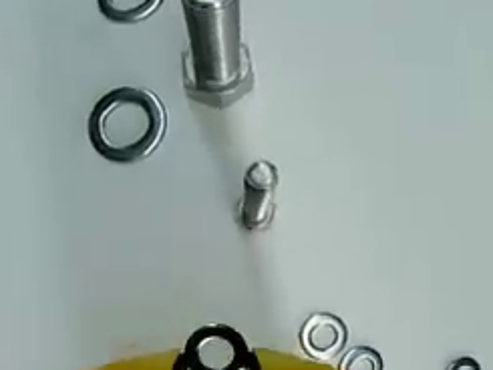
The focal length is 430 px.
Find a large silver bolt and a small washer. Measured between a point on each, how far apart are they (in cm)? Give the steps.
Large silver bolt: at (218, 61), depth ≈ 16.3 cm
Small washer: at (127, 95), depth ≈ 19.5 cm
Difference in the image plane ≈ 4.2 cm
Depth difference = 19.5 - 16.3 = 3.2 cm
Total distance = √(difference in the image plane² + depth difference²) = √(4.2² + 3.2²) = 5.3 cm
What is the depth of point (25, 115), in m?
0.199
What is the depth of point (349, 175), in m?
0.178
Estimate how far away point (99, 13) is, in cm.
21.2
